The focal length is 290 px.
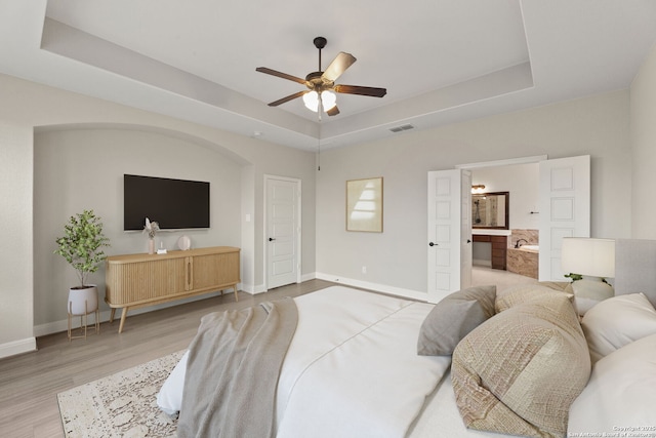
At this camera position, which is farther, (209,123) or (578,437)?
(209,123)

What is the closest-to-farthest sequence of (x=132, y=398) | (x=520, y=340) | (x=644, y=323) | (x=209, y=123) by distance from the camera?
(x=520, y=340), (x=644, y=323), (x=132, y=398), (x=209, y=123)

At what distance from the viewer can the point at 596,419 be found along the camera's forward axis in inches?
31.3

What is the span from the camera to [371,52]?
2914mm

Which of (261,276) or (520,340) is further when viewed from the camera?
(261,276)

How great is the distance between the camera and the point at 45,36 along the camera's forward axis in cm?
236

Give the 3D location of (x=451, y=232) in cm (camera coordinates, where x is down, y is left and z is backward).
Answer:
(19, -180, -417)

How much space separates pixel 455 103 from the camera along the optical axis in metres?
3.57

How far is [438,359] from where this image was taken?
136cm

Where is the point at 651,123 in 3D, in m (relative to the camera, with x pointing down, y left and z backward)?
(-0.77, -2.62, -2.32)

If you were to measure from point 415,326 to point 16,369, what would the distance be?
11.1 feet

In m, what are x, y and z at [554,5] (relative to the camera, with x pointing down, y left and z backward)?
(-1.38, -1.46, -1.85)

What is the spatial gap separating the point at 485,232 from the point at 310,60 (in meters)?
6.39

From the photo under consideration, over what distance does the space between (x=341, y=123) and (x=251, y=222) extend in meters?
2.27

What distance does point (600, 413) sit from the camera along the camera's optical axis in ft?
2.62

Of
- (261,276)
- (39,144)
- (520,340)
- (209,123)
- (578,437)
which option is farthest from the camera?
(261,276)

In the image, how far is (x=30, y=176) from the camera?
2.82 metres

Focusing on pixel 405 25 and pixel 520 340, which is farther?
pixel 405 25

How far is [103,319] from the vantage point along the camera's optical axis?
3605 millimetres

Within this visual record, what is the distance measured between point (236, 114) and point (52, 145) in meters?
2.05

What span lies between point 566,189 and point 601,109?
0.92 metres

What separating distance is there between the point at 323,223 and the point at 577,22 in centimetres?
456

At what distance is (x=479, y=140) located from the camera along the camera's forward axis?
4004 millimetres
